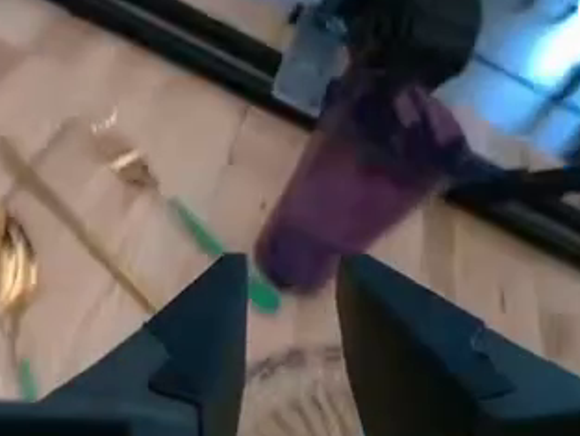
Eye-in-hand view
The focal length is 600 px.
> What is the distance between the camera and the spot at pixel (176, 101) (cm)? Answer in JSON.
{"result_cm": 52.2}
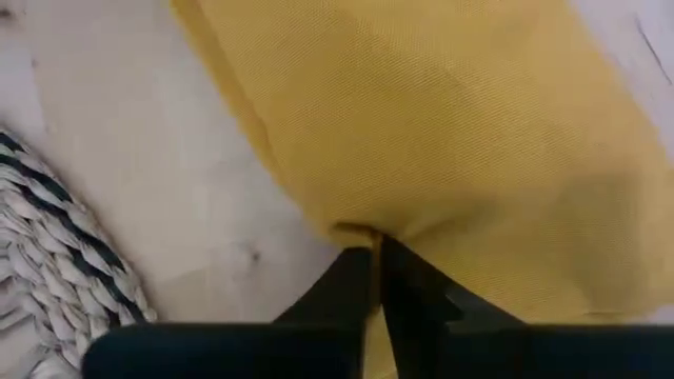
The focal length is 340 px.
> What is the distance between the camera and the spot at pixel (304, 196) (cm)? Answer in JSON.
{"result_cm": 11.4}
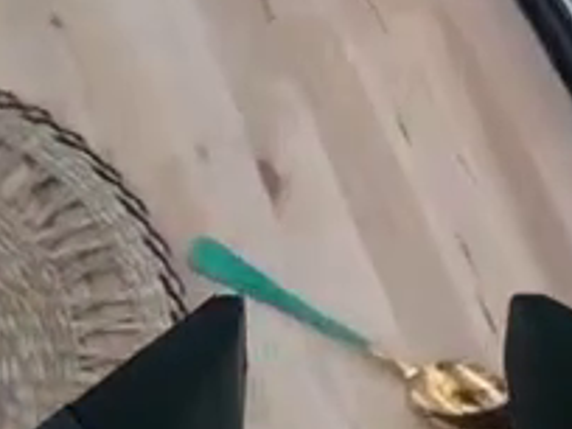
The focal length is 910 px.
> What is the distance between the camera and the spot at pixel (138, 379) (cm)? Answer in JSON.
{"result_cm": 8.1}
